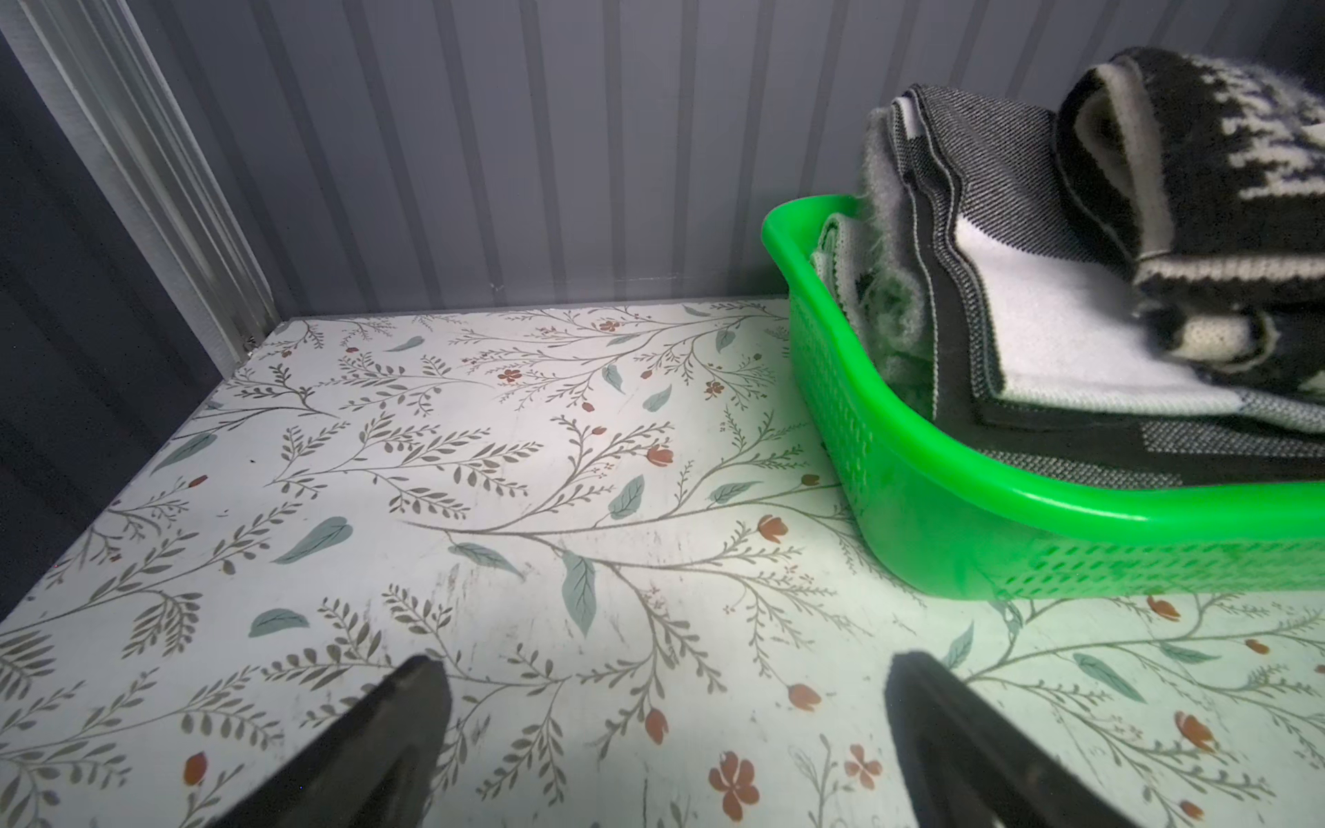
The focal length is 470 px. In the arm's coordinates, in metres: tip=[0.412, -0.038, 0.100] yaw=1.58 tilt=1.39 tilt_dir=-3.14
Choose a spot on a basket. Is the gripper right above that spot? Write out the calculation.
Basket: pixel (973, 527)
Spot straight below the gripper: (664, 818)
Gap right in the image ≈ 0.108 m
Gap up in the image ≈ 0.058 m
Image right, in the arm's axes = (cos(yaw), sin(yaw)) = (cos(1.58), sin(1.58)) = (-0.009, 1.000)
Image up, in the arm's axes = (-sin(yaw), cos(yaw)) = (-1.000, -0.009)
Move = gap right * image right + gap up * image up = 0.108 * (-0.009, 1.000) + 0.058 * (-1.000, -0.009) = (-0.059, 0.107) m
Target = tip + move = (0.412, -0.038) + (-0.059, 0.107) = (0.353, 0.069) m
Length of the move = sqrt((-0.059)^2 + 0.107^2) = 0.122 m
Lined up (within 0.02 m)? 0.122 >= 0.02, so no
